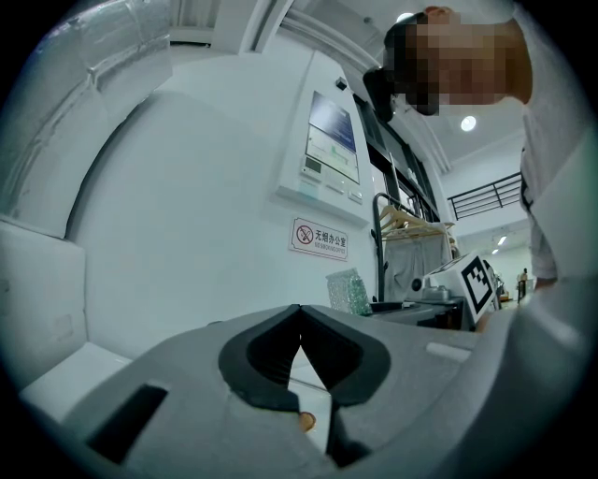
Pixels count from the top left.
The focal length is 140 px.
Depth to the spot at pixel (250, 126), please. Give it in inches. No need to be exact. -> Depth: 18 in.
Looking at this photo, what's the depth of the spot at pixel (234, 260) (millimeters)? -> Approximately 355 mm.
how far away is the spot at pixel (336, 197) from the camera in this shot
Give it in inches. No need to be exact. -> 21 in.
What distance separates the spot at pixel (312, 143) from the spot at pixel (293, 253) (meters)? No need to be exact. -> About 0.46 m apart.
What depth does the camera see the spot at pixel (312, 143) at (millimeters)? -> Close to 534 mm.
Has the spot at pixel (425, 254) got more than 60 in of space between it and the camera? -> No
